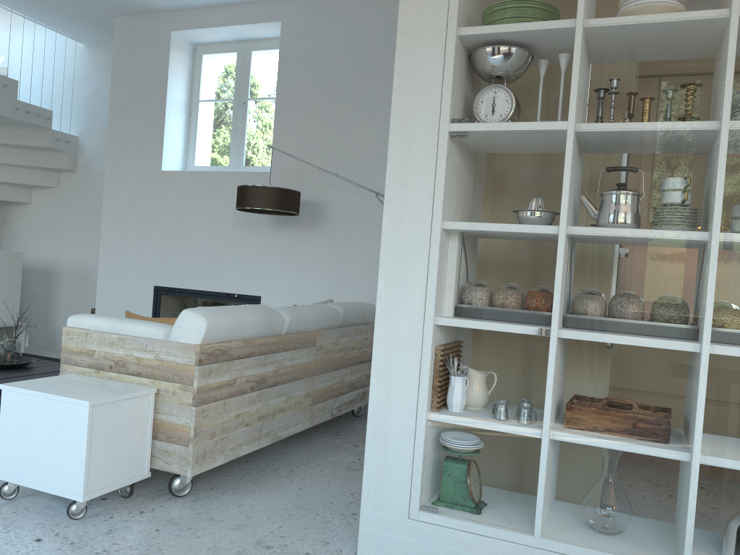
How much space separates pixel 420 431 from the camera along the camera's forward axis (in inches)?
90.2

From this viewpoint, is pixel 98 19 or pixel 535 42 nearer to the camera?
pixel 535 42

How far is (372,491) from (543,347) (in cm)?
82

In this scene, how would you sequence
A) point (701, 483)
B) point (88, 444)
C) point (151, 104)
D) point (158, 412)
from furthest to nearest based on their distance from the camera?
point (151, 104), point (158, 412), point (88, 444), point (701, 483)

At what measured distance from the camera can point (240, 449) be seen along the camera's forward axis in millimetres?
3110

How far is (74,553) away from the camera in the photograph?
2.28 meters

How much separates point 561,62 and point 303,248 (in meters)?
3.25

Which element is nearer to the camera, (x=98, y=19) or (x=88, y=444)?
(x=88, y=444)

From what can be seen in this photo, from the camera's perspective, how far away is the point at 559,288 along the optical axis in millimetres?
2112

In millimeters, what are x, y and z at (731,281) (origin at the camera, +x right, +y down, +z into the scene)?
(1092, -13, 1934)

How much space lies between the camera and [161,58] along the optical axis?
224 inches

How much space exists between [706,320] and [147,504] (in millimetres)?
2309

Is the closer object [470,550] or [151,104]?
[470,550]

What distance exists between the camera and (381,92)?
4.88 metres

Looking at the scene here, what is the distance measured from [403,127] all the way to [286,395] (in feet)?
5.75

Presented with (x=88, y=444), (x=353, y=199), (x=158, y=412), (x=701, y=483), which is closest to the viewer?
(x=701, y=483)

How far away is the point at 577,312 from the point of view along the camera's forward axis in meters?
2.10

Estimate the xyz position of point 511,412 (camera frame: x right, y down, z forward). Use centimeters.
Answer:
(48, 43, 218)

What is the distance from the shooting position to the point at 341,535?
2.60 metres

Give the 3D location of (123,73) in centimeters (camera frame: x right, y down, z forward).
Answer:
(-225, -194, 585)

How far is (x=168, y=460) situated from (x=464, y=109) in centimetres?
193

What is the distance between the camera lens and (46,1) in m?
5.63

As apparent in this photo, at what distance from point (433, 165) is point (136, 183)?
13.9ft
